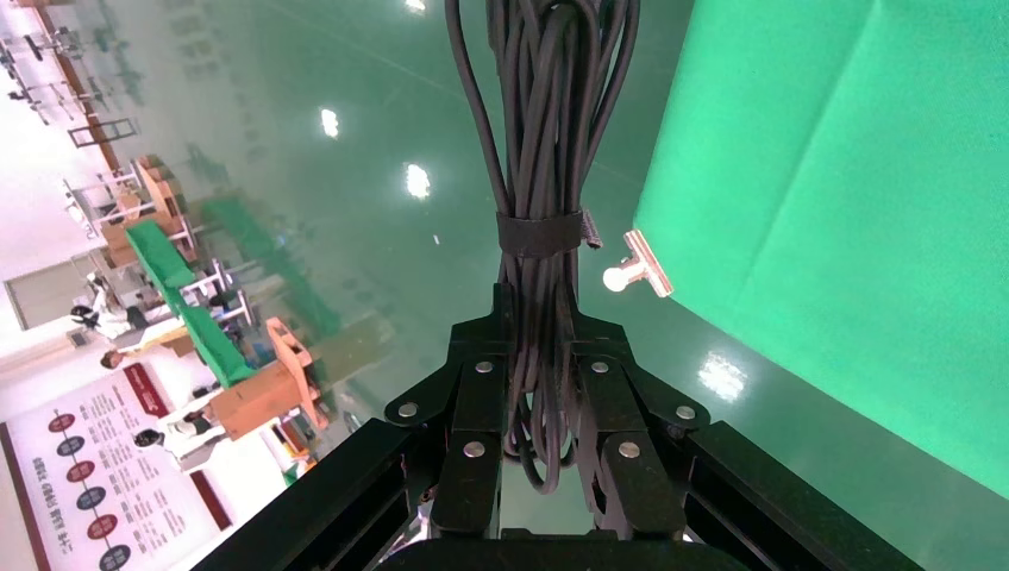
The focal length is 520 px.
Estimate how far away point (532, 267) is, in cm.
14.6
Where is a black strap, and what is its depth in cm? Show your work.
Pixel: (531, 238)
Opposite edges: (499, 235), (582, 234)
Apparent size = √((582 − 499)² + (235 − 234)²) = 83 px
True size ≈ 2.3 cm
Depth = focal length × true size ÷ apparent size = 520 × 2.3 ÷ 83 = 14.4 cm
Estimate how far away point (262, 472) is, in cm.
504.9
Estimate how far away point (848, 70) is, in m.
0.339
